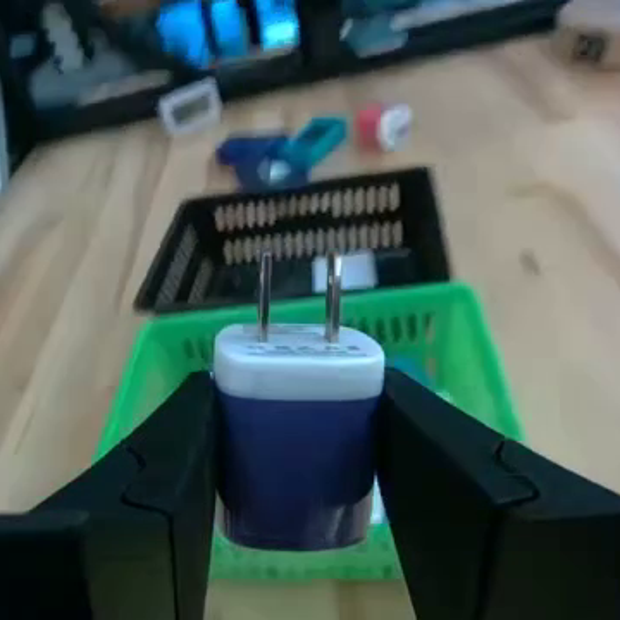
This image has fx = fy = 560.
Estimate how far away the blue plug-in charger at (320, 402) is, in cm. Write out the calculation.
Real span ~ 2.5 cm
Opposite edges: (221, 402), (376, 402)
Span in pixels = 376 - 221 = 155 px
Distance = focal length * real span / span in pixels = 560 * 2.5 / 155 = 9.0 cm
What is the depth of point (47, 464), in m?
0.29
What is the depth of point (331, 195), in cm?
34.4
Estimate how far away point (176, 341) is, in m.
0.27
